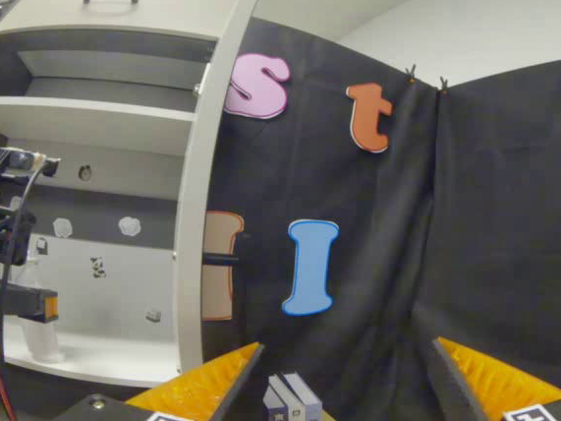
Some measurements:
> Could you figure out which of the surface at (x=508, y=333) and the surface at (x=463, y=42) is farther away?
A: the surface at (x=508, y=333) B: the surface at (x=463, y=42)
B
> I want to know how far the surface at (x=231, y=328) is from the camera.
A: 39 cm B: 146 cm C: 76 cm D: 20 cm
C
> If I'm looking through this camera, how far away is the surface at (x=394, y=297)?
A: 24 cm B: 87 cm C: 37 cm D: 57 cm
B
> The surface at (x=231, y=328) from the surface at (x=508, y=333), distance?
A: 272 cm B: 140 cm C: 72 cm D: 37 cm
C
> The surface at (x=209, y=247): more than 100 cm from the lens or not?
A: Yes B: No
B
> distance the surface at (x=394, y=297) and the surface at (x=475, y=280)
A: 26 cm B: 12 cm
A
> Is it more than 30 cm from the camera to the surface at (x=475, y=280)?
A: No B: Yes
B
